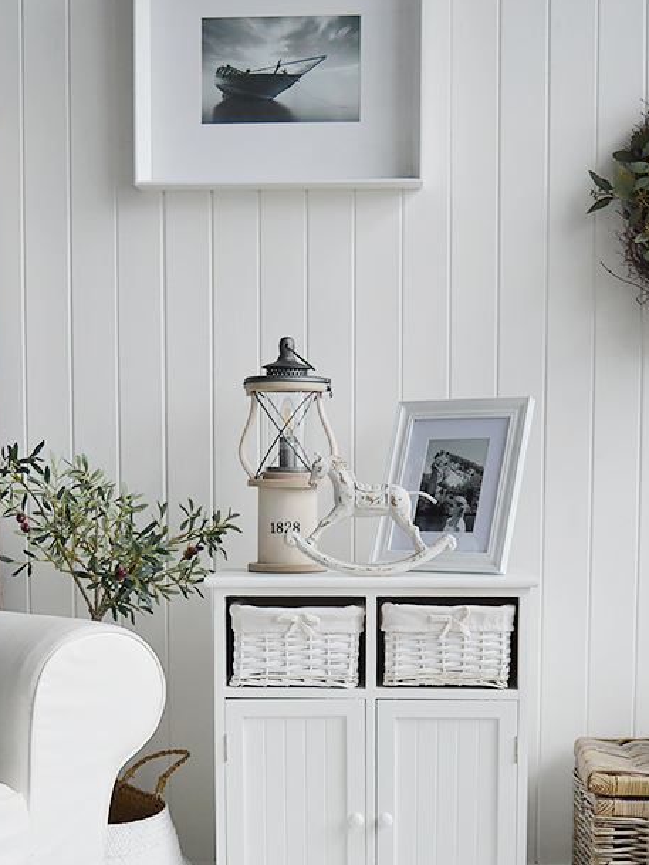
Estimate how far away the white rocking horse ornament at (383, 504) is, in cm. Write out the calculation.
Endpoints: (309, 482), (457, 544)
Physical size ≈ 30.9 cm
Size in pixels = √((457 - 309)² + (544 - 482)²) = 160 px
Focal length ≈ 1130 px
Depth = focal length · physical size / size in pixels = 1130 · 30.9 / 160 = 218.2 cm
